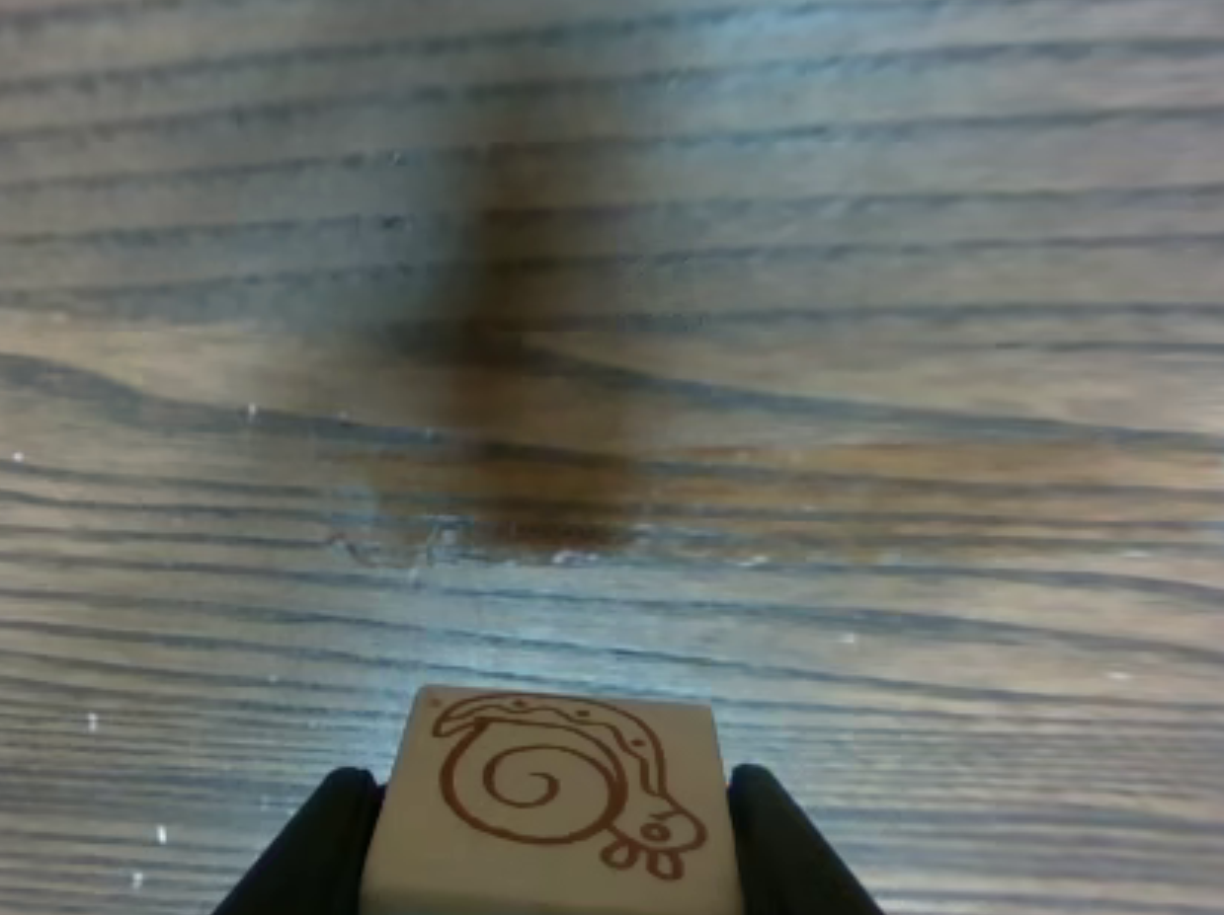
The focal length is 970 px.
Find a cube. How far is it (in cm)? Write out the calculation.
Pixel: (552, 872)
Edge pixels: (368, 852), (733, 852)
Apparent span = 733 - 368 = 365 px
Physical span ~ 3.0 cm
Depth = focal length * physical span / apparent span = 970 * 3.0 / 365 = 8.0 cm
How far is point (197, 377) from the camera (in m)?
0.131
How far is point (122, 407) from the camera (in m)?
0.132
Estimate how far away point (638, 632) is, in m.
0.142
